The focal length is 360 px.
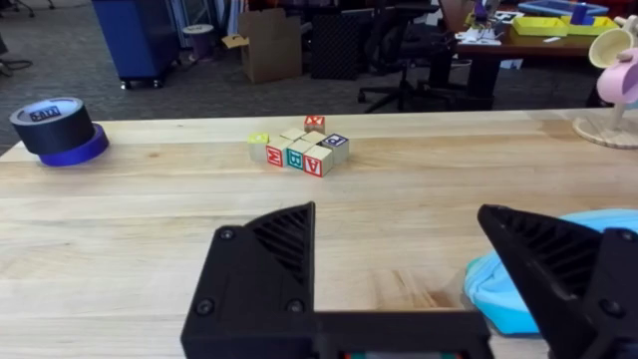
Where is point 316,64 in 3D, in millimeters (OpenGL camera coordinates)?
(3, 1045, -3192)

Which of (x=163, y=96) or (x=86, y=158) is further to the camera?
(x=163, y=96)

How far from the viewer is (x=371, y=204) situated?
18.01 inches

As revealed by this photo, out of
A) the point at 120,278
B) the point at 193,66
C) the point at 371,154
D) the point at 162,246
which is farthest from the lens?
the point at 193,66

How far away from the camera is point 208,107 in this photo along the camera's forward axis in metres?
2.844

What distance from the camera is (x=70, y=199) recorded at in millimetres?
480

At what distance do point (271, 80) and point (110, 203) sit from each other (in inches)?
116.14

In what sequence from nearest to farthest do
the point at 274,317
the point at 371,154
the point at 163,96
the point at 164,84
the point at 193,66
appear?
1. the point at 274,317
2. the point at 371,154
3. the point at 163,96
4. the point at 164,84
5. the point at 193,66

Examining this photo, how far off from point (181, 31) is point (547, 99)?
339.4 cm

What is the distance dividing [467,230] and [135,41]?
10.585 feet

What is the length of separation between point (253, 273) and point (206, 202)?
0.374 metres

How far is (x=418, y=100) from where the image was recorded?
272.3 cm

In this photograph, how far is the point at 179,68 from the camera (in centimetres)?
357.3

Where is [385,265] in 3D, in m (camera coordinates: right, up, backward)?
(0.072, -0.086, -0.378)

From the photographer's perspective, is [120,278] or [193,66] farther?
[193,66]

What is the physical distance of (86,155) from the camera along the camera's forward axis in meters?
0.554

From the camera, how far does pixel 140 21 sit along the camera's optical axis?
284.8cm

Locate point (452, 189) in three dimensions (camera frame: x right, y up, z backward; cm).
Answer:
(17.9, -0.9, -47.8)

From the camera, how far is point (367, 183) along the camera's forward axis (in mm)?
493

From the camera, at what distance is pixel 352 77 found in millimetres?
3199

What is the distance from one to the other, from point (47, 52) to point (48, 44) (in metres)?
0.370

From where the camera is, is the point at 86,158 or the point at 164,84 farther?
the point at 164,84

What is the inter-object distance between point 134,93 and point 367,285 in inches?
130.30
